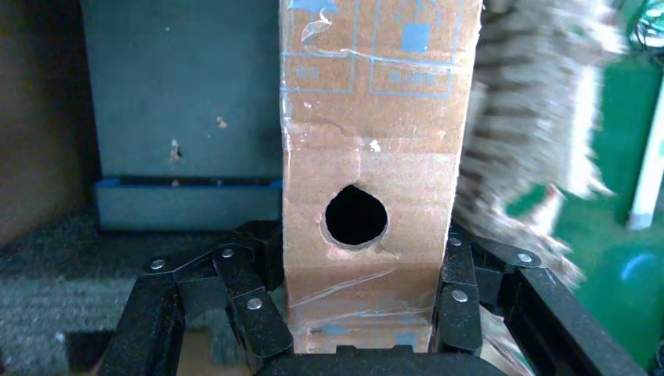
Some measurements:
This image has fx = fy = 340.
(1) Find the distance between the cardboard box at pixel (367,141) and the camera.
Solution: 3.7in
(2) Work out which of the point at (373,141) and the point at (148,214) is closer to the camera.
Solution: The point at (373,141)
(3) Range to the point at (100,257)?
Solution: 10.1in
